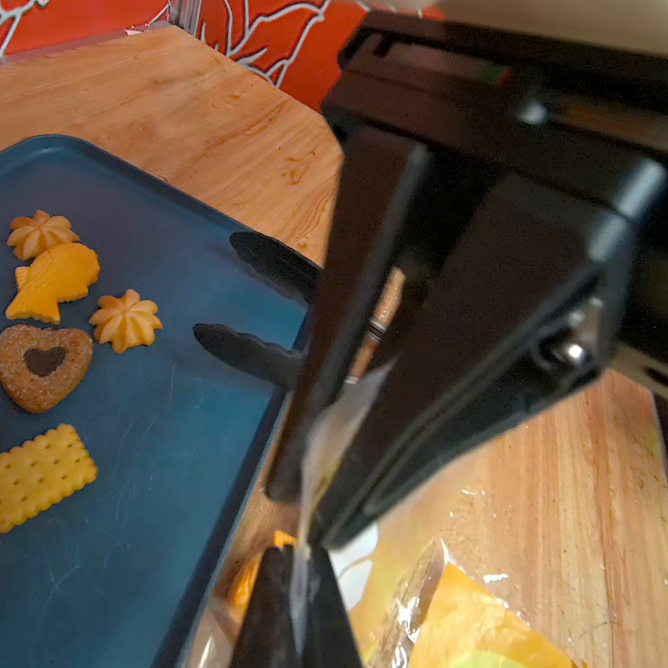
### To get the bag near (x=457, y=623) centred in the shot as soon as possible, should the camera turn right or left?
right

### A crop window starts centred on the image; to bring it closer to the bag near (x=457, y=623), should it slide left or right?
right

